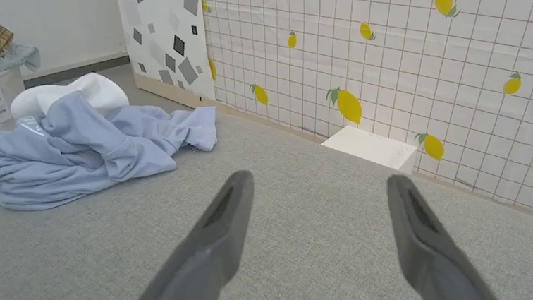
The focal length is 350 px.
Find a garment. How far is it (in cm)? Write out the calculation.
Position in the image: (76, 150)
Edge pixels: (78, 91), (108, 187)
Size in pixels = √((108 − 78)² + (187 − 91)²) = 101 px
Real size ≈ 10.5 cm
Depth = focal length × real size / size in pixels = 350 × 10.5 / 101 = 36.4 cm
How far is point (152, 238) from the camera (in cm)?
31.5
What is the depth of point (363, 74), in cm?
95.1
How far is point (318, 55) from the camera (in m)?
1.01
